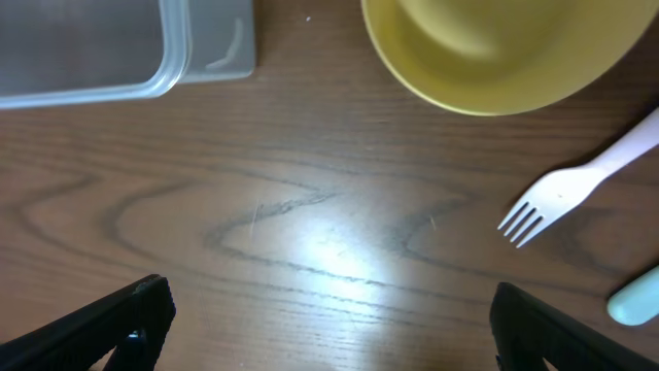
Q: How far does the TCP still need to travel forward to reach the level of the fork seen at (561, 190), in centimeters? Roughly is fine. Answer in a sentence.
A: Moving straight along its axis, the tool tip reaches the level of the fork seen at (561, 190) after 10 cm.
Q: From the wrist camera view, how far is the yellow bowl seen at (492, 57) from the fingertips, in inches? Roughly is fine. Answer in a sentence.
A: The gap between the jaw tips and the yellow bowl seen at (492, 57) is about 7 in.
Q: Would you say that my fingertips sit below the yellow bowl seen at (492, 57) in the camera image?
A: Yes.
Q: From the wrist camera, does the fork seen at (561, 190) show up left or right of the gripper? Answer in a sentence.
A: Horizontally, the fork seen at (561, 190) is offset from the gripper to the right.
